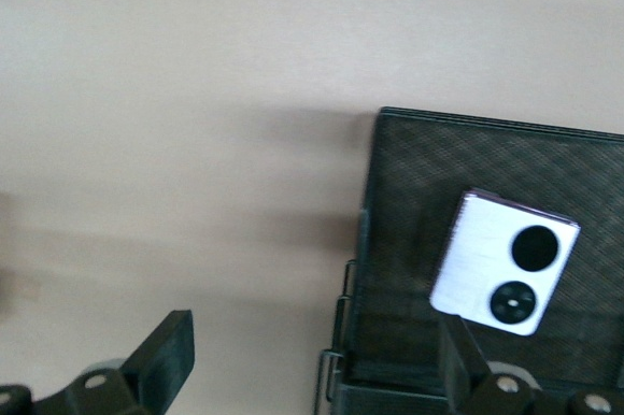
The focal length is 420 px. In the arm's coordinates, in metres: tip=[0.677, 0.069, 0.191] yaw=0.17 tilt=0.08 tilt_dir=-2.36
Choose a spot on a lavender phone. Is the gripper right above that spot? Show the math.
Lavender phone: at (506, 263)
Where the gripper would land: (347, 203)
Gap right in the picture ≈ 0.108 m
Gap up in the picture ≈ -0.021 m
Picture right, in the arm's axes = (cos(yaw), sin(yaw)) = (cos(0.17), sin(0.17)) = (0.986, 0.169)
Picture up, in the arm's axes = (-sin(yaw), cos(yaw)) = (-0.169, 0.986)
Move = gap right × picture right + gap up × picture up = 0.108 × (0.986, 0.169) + (-0.021) × (-0.169, 0.986) = (0.110, -0.002) m
Goal = tip + move = (0.677, 0.069) + (0.110, -0.002) = (0.787, 0.067) m
Length of the move = √(0.110² + (-0.002)²) = 0.110 m
Lined up (within 0.02 m)? 0.110 ≥ 0.02, so no
